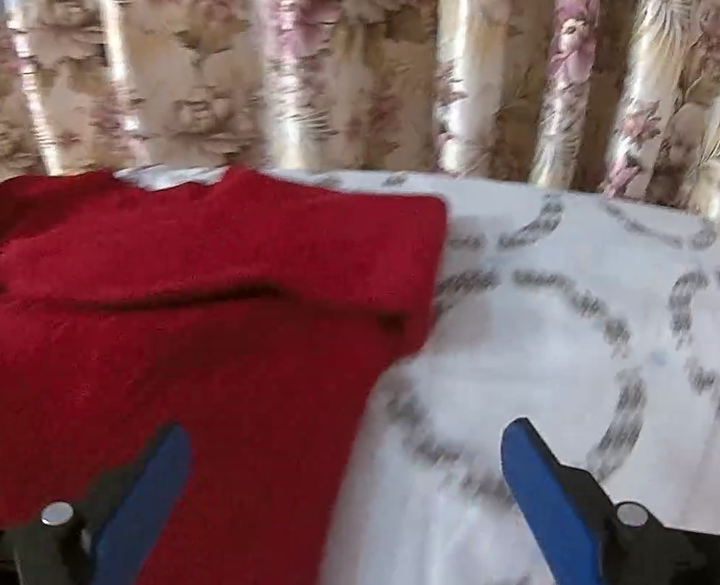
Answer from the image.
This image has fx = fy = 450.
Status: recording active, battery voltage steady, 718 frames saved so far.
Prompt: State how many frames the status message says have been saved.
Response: The status message says 718 frames have been saved.

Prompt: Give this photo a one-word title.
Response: Laundry

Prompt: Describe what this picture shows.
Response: A red garment lies on a white cloth with a grey ring pattern, in front of a floral curtain, with two blue-padded gripper fingers at the bottom of the view.

Prompt: Is the camera more than 50 cm away from the garment seen at column 110, row 345? Write 1 for yes and 0 for no.
Response: 0

Prompt: What's the distance to the floral-and-blue curtain seen at column 342, row 62 from the camera position?
Response: 44.5 cm

Prompt: How far does the camera sit from the sheet seen at column 596, row 345?
Response: 25.2 cm

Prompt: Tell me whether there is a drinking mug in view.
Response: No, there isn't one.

Prompt: i need the depth for the spot at column 404, row 376
Response: 23.9 cm

